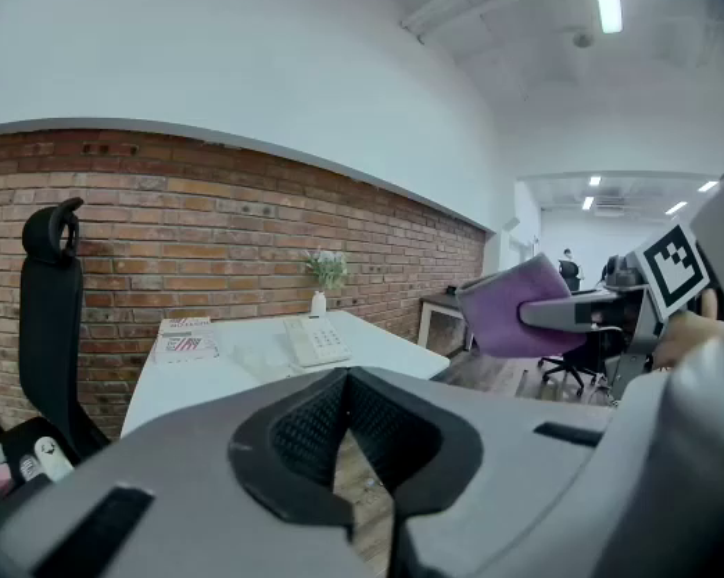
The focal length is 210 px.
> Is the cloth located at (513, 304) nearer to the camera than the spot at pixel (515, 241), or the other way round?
the cloth located at (513, 304)
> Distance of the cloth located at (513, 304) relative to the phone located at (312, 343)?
51.1 cm
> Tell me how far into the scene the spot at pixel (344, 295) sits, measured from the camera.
110.0 cm
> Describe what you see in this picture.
A wrist-level view in an office shows gripper jaws in the foreground, another gripper holding a purple cloth, and a white table with a telephone and a vase of flowers by a brick wall.
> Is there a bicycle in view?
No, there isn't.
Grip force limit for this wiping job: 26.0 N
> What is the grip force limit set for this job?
The grip force limit is 26.0 N.
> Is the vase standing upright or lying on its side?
Standing upright.
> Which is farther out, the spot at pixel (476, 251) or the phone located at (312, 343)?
the spot at pixel (476, 251)
